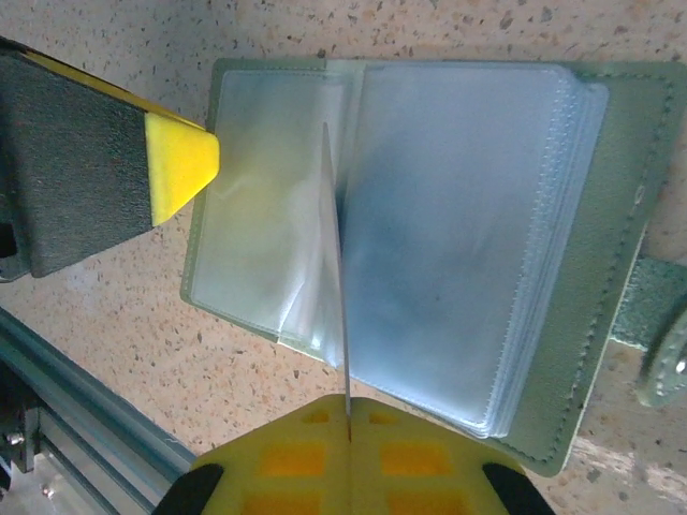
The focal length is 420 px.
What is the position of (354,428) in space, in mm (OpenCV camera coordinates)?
(2, 30, 74)

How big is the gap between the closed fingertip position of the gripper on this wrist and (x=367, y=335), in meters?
0.038

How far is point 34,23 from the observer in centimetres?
27.3

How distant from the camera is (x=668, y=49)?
3.68 inches

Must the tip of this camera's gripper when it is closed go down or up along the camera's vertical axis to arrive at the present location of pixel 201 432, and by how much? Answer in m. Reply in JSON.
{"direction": "down", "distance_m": 0.052}

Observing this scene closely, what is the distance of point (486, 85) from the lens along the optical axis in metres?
0.105

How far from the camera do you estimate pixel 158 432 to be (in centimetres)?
23.9

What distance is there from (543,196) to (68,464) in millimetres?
371

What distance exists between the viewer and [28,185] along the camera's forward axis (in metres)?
0.110

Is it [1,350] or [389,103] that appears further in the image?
[1,350]

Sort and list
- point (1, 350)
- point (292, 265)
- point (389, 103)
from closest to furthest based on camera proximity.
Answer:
point (389, 103)
point (292, 265)
point (1, 350)

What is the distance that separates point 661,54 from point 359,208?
0.081m

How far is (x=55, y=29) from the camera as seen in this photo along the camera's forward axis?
0.259m

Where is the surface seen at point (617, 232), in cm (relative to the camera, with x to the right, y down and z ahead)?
(6.6, -0.7, 10.1)

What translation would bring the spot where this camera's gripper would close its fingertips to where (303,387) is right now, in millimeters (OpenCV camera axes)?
(-18, 16, 74)

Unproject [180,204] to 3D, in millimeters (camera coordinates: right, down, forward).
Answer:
(-55, -19, 140)

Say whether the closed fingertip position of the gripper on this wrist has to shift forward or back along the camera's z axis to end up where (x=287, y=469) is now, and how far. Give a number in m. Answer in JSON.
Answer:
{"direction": "back", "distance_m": 0.021}

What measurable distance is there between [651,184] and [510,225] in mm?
32

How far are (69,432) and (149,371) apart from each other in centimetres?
13.8

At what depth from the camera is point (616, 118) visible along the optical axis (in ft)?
0.327

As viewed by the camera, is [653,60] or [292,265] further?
[292,265]

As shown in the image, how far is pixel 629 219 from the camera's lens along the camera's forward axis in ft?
0.329

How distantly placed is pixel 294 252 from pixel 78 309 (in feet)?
0.672

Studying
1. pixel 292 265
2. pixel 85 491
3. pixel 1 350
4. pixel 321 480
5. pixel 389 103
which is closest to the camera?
pixel 321 480

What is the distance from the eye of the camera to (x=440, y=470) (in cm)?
6.7

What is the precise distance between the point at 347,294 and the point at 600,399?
0.244ft

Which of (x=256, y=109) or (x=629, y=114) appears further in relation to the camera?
(x=256, y=109)
